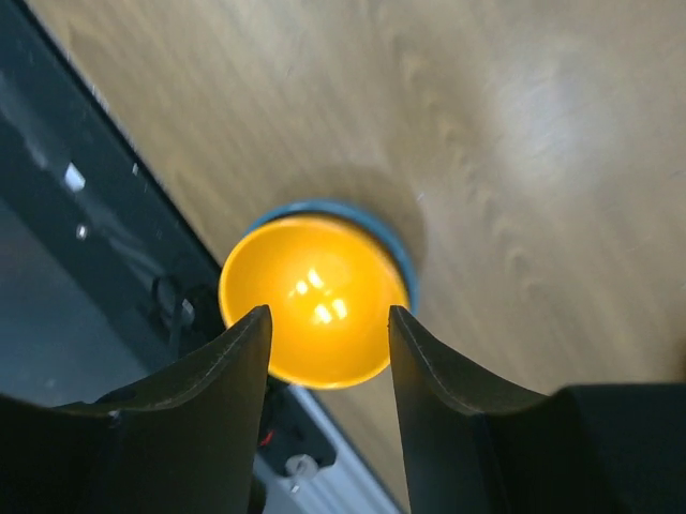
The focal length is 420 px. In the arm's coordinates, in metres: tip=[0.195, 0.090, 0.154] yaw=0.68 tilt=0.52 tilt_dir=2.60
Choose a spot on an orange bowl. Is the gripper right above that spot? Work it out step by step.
Orange bowl: at (314, 298)
Spot straight below the gripper: (363, 238)
Offset right in the image ≈ -0.040 m
Offset up in the image ≈ -0.059 m
Image right, in the arm's axes = (cos(yaw), sin(yaw)) = (cos(0.68), sin(0.68)) = (0.778, 0.629)
Image up, in the arm's axes = (-sin(yaw), cos(yaw)) = (-0.629, 0.778)
Move = offset right * image right + offset up * image up = -0.040 * (0.778, 0.629) + (-0.059) * (-0.629, 0.778) = (0.006, -0.071) m
New position = tip + move = (0.195, 0.090) + (0.006, -0.071) = (0.201, 0.019) m
Distance to move = sqrt(0.006^2 + (-0.071)^2) = 0.071 m
Lined up (within 0.02 m)? 0.071 >= 0.02, so no
